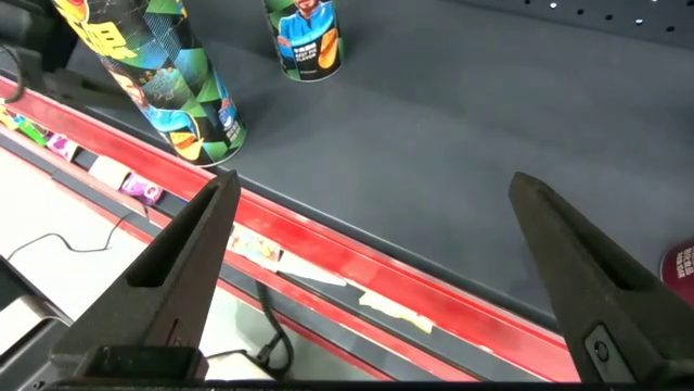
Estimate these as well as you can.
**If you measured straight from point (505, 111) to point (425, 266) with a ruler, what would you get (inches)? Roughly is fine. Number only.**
6

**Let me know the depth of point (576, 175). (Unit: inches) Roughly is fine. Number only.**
10

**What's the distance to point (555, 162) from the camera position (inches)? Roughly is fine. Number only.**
11

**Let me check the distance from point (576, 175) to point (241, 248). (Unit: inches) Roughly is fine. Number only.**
23

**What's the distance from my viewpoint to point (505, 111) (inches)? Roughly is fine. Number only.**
12

